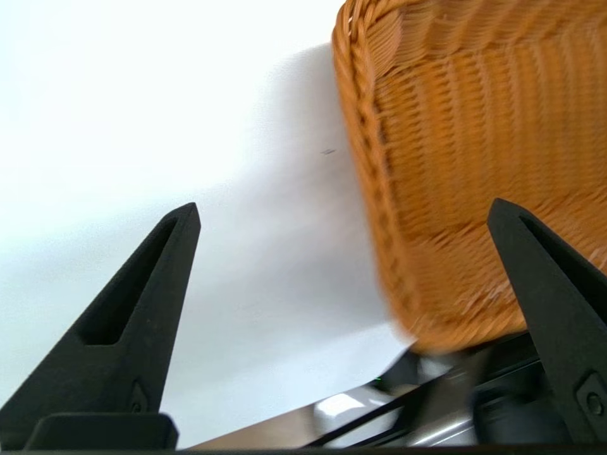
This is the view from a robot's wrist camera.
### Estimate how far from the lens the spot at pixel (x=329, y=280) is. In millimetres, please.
307 millimetres.

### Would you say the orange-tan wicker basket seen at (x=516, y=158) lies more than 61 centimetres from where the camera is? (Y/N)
N.

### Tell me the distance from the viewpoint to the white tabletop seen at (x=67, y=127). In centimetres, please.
26.1 centimetres.

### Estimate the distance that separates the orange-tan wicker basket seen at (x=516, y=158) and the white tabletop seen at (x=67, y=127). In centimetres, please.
30.2 centimetres.

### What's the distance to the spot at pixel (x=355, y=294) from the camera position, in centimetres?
31.2 centimetres.

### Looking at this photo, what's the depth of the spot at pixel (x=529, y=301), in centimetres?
10.2 centimetres.

